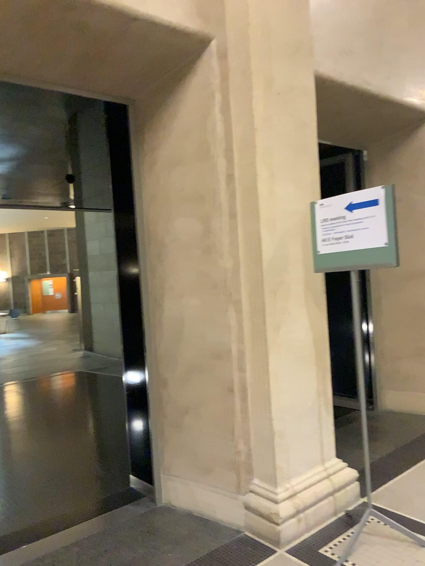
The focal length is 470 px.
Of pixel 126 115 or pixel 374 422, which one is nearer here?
pixel 126 115

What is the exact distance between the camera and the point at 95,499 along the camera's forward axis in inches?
121

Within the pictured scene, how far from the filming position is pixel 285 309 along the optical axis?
2656mm

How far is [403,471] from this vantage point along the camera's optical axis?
10.5 feet

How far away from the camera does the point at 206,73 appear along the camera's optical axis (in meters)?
2.65

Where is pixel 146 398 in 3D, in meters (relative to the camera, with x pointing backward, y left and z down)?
(-3.07, 0.44, 0.76)

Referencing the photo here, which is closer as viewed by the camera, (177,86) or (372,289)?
(177,86)

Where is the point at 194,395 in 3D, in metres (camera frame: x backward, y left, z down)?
(-2.80, 0.11, 0.68)

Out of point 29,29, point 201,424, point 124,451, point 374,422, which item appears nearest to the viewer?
point 29,29

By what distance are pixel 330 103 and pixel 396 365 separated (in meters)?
2.49

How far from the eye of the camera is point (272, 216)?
2.60 m

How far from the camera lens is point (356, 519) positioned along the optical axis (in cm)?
264

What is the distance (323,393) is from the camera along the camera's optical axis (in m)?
2.87

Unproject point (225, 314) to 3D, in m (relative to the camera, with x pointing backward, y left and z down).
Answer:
(-2.65, -0.07, 0.18)

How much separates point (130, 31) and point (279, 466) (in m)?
2.42

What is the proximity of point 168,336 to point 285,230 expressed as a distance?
96cm

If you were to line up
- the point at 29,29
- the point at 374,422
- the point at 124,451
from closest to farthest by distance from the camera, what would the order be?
the point at 29,29
the point at 124,451
the point at 374,422

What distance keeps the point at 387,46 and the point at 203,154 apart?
2.15 metres

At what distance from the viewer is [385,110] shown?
382 centimetres

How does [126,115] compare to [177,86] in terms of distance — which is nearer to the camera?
[177,86]

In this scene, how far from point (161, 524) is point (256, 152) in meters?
2.19

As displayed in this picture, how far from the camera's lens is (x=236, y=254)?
2.63 m

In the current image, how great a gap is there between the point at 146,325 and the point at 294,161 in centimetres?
134
